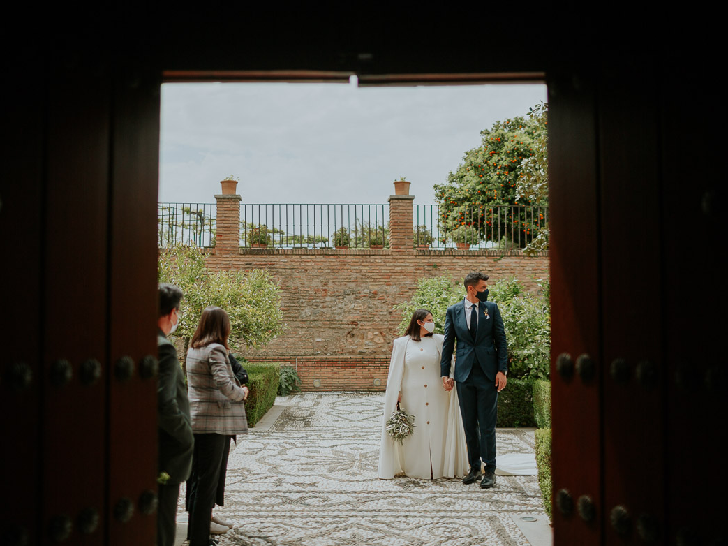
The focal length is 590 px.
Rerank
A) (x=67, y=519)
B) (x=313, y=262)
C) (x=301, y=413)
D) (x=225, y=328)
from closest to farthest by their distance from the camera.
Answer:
(x=67, y=519) → (x=225, y=328) → (x=301, y=413) → (x=313, y=262)

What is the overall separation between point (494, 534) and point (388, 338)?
39.0ft

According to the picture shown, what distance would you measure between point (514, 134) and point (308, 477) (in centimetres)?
1622

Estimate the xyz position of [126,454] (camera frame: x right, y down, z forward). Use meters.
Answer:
(-0.71, 0.54, 1.74)

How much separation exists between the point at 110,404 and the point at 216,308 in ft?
8.74

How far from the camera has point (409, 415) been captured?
631cm

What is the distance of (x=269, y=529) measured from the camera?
4662mm

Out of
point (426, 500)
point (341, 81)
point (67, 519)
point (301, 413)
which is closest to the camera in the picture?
point (67, 519)

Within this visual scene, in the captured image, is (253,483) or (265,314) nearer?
(253,483)

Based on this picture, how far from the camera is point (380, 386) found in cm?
1621

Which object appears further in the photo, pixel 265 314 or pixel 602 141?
pixel 265 314

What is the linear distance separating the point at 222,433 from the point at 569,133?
3.11 metres

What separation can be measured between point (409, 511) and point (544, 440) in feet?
4.46

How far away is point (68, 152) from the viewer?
5.40 feet

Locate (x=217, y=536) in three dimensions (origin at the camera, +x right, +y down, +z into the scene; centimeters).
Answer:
(-112, 202, 449)

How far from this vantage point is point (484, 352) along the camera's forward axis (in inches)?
234

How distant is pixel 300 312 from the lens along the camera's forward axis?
16344mm

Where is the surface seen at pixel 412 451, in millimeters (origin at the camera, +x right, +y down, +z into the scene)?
(526, 1924, 6359)

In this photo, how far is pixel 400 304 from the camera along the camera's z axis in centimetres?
1524

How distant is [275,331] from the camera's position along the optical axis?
1370 centimetres

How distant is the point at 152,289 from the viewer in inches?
72.6

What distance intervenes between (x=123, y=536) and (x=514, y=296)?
10.2 meters

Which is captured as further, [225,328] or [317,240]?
[317,240]
